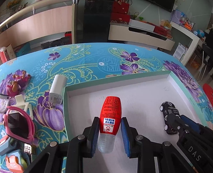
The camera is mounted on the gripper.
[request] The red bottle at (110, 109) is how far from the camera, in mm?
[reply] approximately 114 millimetres
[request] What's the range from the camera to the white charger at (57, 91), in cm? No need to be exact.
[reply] approximately 14 centimetres
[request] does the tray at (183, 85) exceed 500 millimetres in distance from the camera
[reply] no
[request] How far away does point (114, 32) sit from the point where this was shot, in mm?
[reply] approximately 1115 millimetres
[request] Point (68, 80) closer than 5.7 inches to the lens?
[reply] no
